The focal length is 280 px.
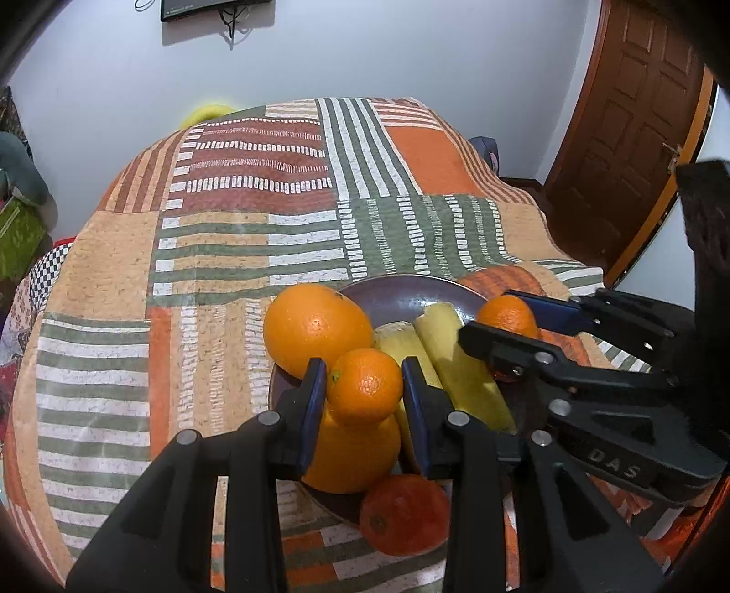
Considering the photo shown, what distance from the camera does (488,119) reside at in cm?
122.6

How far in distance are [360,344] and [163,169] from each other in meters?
0.306

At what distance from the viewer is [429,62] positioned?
2.925 ft

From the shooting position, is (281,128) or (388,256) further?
(281,128)

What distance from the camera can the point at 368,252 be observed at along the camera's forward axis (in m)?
0.286

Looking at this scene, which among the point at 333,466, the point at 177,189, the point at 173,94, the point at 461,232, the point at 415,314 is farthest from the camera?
the point at 173,94

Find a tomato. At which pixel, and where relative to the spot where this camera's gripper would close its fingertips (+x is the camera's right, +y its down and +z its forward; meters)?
(404, 513), offset (0.017, 0.062, -0.036)

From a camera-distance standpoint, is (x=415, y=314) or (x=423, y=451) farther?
(x=415, y=314)

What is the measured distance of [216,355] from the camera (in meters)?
0.192

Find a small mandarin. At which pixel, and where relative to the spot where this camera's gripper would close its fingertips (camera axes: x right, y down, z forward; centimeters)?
[365, 386], offset (0.0, 0.0, -2.9)

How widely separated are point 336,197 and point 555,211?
2005 mm

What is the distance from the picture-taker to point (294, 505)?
127 mm

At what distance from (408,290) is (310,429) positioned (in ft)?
0.521

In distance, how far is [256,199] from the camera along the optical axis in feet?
0.893

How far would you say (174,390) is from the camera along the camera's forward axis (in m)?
0.168

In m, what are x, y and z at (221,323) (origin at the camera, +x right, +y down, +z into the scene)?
(-0.122, 0.024, 0.213)

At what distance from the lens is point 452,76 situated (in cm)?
97.2

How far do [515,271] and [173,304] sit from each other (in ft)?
1.120

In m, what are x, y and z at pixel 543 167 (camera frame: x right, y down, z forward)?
(1.335, -0.952, 1.642)
